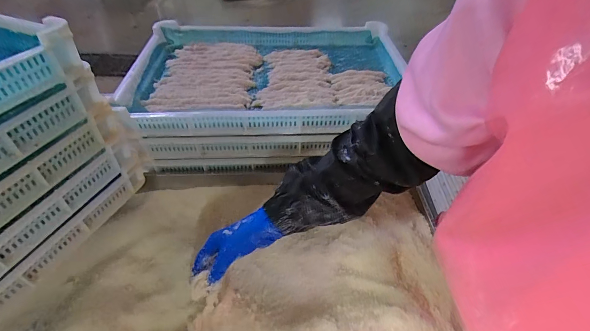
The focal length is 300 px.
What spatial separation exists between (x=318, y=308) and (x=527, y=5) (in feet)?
1.514

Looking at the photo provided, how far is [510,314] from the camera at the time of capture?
241mm

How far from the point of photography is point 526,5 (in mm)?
183

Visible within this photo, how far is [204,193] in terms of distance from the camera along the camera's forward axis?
634 mm

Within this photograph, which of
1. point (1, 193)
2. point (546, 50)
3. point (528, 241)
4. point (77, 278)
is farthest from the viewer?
point (77, 278)

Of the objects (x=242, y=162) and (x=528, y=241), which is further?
(x=242, y=162)

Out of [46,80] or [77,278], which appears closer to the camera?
[46,80]

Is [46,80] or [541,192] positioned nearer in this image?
[541,192]

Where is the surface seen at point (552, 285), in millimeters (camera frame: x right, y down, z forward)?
(178, 84, 209)

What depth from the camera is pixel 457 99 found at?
0.237 meters

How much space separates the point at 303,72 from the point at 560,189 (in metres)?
0.565

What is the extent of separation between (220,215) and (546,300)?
1.771 feet

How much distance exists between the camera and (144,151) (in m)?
0.584

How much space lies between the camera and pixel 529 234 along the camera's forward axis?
21.6 centimetres

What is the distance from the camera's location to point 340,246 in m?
0.554

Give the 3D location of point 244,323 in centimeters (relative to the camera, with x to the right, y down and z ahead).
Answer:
(-8.2, 25.9, 49.1)

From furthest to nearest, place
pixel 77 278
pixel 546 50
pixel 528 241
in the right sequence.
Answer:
pixel 77 278
pixel 528 241
pixel 546 50

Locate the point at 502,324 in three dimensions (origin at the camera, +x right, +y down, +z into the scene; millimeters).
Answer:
(171, 132, 248)

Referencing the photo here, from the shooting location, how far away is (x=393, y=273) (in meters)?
0.504

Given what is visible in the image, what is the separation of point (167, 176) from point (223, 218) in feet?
0.478

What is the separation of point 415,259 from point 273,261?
0.826 feet

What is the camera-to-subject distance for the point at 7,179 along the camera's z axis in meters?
0.380

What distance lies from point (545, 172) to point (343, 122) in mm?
386
